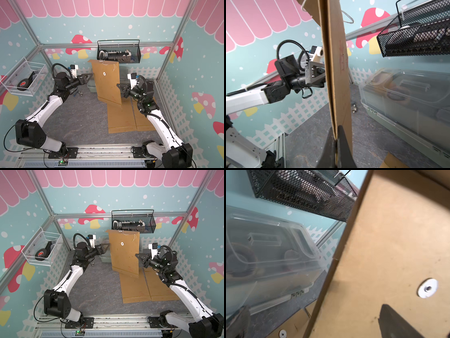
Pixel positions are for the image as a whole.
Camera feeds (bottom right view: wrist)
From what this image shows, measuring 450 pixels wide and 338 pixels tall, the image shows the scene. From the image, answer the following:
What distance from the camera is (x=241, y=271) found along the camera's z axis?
8.58 inches

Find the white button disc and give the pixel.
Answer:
[427,291]

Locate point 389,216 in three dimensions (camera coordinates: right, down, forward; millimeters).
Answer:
(41, -29, 119)

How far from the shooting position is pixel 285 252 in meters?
0.334

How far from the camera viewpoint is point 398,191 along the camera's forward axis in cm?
11.1

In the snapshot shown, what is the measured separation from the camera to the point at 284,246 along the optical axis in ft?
1.119

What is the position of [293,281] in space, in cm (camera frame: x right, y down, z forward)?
(-12.1, 6.8, 35.5)

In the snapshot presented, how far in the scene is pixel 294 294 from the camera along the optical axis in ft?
1.341

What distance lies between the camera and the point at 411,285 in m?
0.166

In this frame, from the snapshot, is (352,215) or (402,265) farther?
(402,265)

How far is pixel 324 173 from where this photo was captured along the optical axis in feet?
1.396

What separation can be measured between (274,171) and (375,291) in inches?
7.27

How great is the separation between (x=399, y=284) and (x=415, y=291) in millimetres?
27

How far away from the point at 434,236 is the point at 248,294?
296 mm

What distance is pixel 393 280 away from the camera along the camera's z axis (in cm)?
15.3

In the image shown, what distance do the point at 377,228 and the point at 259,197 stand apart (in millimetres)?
178

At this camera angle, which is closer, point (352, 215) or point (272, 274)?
point (352, 215)

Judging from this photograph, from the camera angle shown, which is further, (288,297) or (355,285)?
(288,297)
